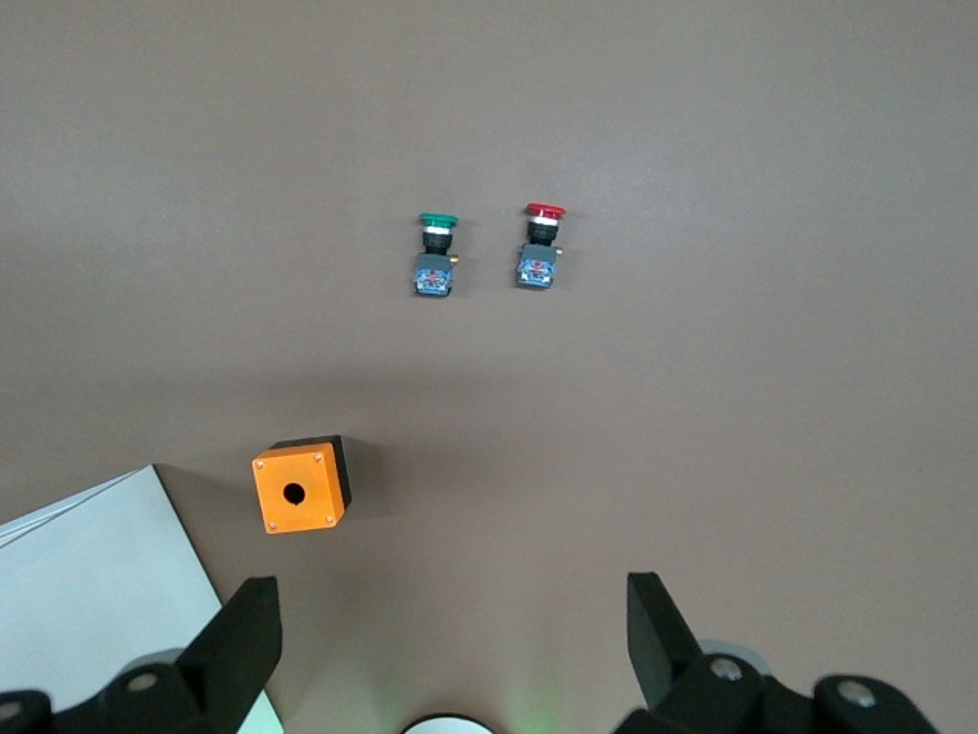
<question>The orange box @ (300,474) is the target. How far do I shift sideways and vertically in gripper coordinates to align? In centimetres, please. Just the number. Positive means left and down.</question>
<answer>17.2, 9.0</answer>
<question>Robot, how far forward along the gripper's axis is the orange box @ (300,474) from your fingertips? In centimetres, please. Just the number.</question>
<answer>40.5</answer>
